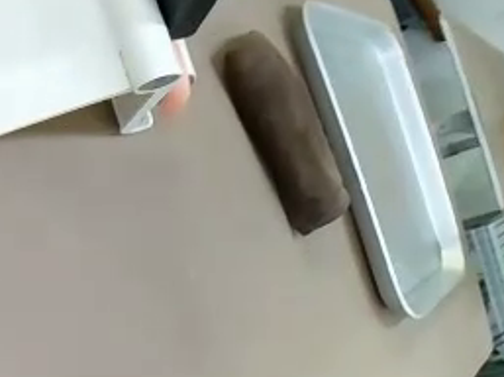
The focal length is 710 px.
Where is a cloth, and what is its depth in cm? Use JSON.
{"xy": [281, 126], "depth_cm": 58.4}
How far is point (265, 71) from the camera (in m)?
0.58
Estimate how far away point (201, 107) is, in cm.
53.2
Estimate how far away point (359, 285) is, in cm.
70.2
